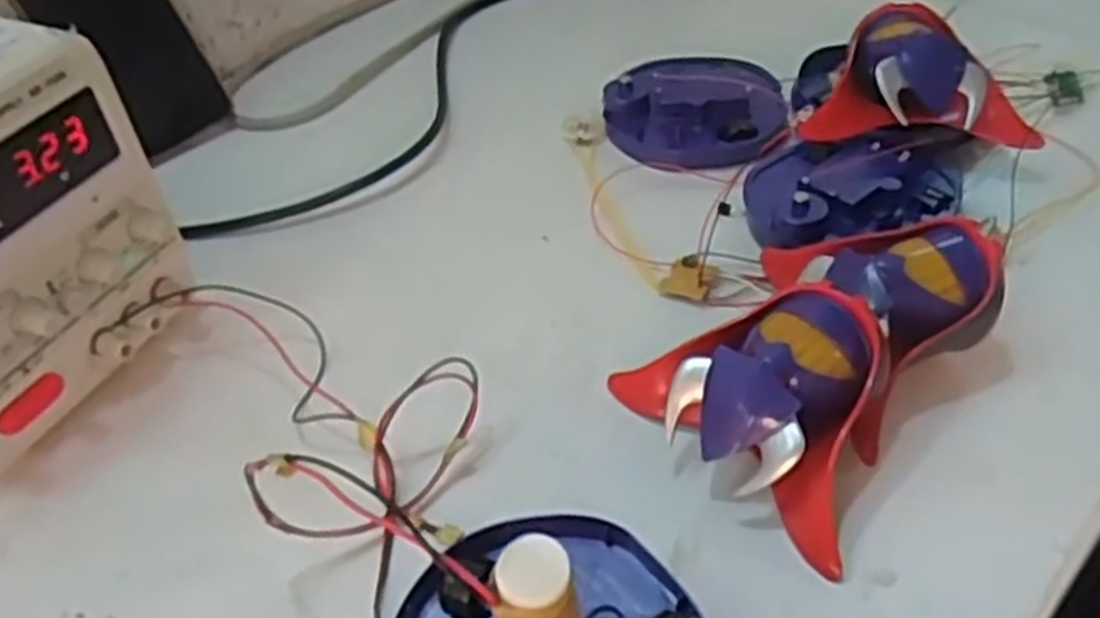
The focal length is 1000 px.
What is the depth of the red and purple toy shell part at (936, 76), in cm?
56.7
